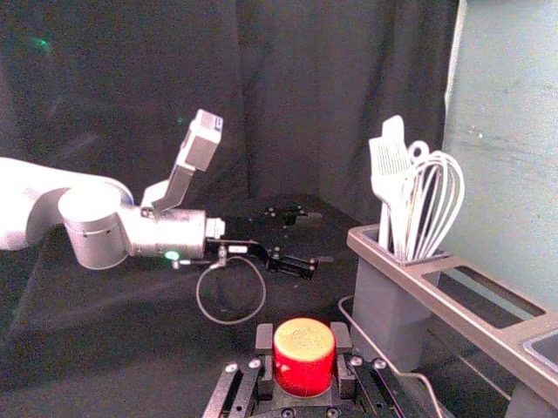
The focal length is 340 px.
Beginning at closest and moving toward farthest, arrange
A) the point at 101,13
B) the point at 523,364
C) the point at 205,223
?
the point at 523,364
the point at 205,223
the point at 101,13

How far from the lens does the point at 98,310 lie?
453mm

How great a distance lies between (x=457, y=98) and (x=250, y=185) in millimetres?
542

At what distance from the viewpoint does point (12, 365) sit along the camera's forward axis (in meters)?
0.370

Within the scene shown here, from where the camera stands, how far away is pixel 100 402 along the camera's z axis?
329mm

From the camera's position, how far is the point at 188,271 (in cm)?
53.8

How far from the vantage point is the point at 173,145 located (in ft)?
2.484

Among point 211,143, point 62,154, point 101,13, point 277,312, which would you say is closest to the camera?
point 211,143

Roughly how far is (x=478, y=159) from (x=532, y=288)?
0.991ft

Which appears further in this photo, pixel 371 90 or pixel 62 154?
pixel 371 90

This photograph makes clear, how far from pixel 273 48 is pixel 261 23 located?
0.056 meters

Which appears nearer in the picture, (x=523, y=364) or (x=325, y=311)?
(x=523, y=364)

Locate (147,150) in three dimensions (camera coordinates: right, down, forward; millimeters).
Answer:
(-284, -130, 744)

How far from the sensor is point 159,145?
29.43 inches

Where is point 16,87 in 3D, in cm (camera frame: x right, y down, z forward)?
(-48.8, -22.8, 63.3)

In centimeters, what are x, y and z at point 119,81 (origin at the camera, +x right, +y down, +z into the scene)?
(-31.5, -25.6, 67.7)

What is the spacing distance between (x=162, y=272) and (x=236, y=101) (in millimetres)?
418

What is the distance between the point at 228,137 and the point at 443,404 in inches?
25.32

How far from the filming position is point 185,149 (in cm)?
31.0

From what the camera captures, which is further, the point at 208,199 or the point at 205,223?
the point at 208,199

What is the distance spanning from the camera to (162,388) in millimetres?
344

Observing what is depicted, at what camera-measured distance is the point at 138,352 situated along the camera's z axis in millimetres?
387

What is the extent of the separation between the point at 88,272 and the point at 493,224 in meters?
0.830
